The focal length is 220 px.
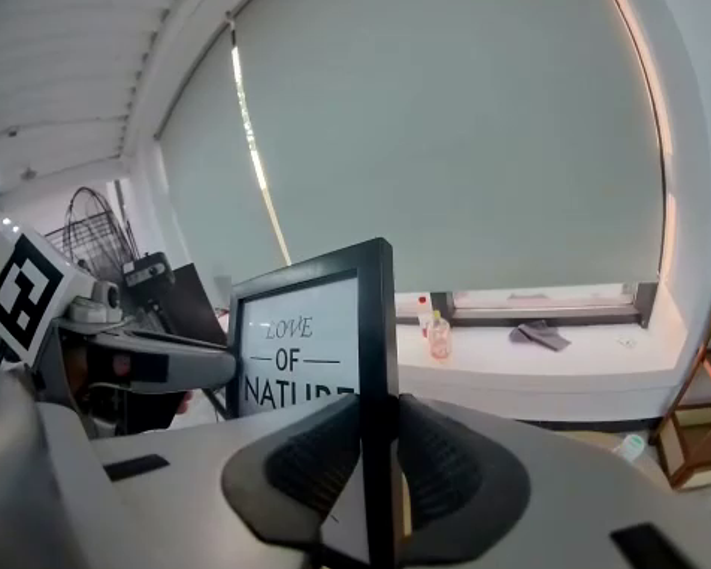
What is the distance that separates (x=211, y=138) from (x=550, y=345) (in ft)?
8.654

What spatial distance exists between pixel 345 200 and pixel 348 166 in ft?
0.569

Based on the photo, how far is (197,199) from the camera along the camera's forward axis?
1.992 meters

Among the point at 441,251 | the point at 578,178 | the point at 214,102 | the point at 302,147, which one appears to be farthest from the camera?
the point at 214,102

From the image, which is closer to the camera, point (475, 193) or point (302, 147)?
point (475, 193)

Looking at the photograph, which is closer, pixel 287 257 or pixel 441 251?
pixel 441 251

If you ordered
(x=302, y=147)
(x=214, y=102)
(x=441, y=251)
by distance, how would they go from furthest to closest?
1. (x=214, y=102)
2. (x=302, y=147)
3. (x=441, y=251)

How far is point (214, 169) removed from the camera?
165.4 centimetres

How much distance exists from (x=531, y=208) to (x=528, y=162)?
17.8 centimetres

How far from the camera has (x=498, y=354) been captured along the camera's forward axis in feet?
2.767

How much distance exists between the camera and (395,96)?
78.4cm

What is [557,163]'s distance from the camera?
0.576 meters

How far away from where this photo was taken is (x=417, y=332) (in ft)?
3.976

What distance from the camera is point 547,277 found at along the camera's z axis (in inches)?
29.58

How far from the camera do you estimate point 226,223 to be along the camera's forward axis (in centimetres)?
184.2

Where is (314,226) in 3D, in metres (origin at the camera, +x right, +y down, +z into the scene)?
(-0.244, -0.341, 1.303)

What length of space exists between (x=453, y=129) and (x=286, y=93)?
3.151 feet

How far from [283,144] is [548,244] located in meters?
1.447

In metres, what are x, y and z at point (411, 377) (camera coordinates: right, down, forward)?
(0.255, 0.433, 0.988)

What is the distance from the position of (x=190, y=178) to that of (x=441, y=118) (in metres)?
2.399

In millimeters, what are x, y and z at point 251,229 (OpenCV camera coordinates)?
(-809, -424, 1667)

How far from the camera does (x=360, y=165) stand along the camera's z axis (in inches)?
39.43
